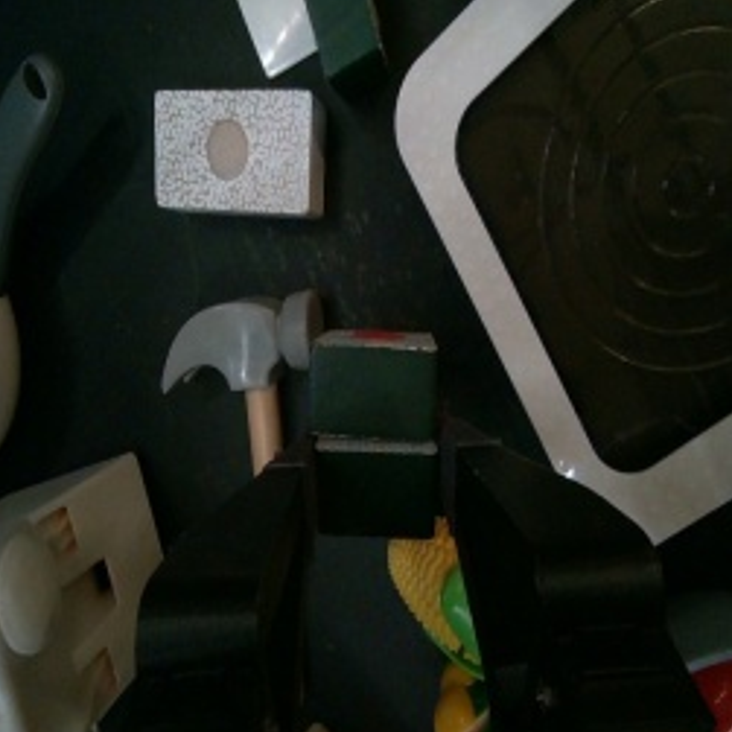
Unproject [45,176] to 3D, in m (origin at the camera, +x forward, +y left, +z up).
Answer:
(0.214, 0.151, 0.067)

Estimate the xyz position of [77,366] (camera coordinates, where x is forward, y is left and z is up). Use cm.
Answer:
(22.2, 14.1, 0.0)

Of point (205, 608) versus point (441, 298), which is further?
point (441, 298)

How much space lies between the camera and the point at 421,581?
177mm

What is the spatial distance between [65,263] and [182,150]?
83 mm

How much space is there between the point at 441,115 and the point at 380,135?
0.025 meters

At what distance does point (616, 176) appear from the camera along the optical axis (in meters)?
0.167

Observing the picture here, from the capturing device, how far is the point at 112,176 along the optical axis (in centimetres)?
20.7

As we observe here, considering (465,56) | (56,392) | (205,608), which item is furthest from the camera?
(56,392)

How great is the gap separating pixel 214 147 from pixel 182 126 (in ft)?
0.050

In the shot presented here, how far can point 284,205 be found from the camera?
6.95 inches

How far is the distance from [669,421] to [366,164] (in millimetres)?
140

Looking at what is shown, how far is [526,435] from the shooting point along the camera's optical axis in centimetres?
18.9

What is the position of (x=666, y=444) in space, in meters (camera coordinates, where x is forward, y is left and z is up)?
(0.174, -0.116, -0.023)

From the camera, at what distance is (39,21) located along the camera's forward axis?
0.205m

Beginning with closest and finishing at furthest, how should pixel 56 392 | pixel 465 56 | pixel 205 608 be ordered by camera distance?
pixel 205 608 < pixel 465 56 < pixel 56 392

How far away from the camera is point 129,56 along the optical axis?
0.653 feet

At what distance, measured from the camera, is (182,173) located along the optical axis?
7.21 inches

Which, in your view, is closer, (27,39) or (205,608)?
(205,608)

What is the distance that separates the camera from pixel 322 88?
186 mm

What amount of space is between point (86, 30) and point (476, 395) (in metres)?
0.209

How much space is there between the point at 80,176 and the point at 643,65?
236 mm
